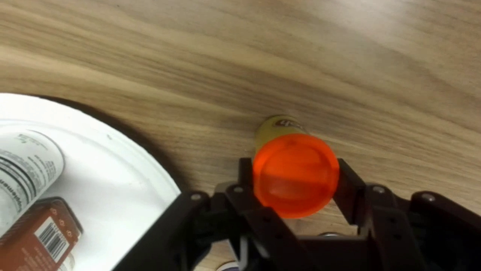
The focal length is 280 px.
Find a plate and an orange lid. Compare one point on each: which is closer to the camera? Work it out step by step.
Plate: pixel (117, 188), depth ≈ 21.8 cm
Orange lid: pixel (296, 165), depth ≈ 15.2 cm
Comparison: 15.2 < 21.8
Closer: orange lid
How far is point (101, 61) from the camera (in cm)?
18.0
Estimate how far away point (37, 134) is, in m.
0.194
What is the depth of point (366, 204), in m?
0.114
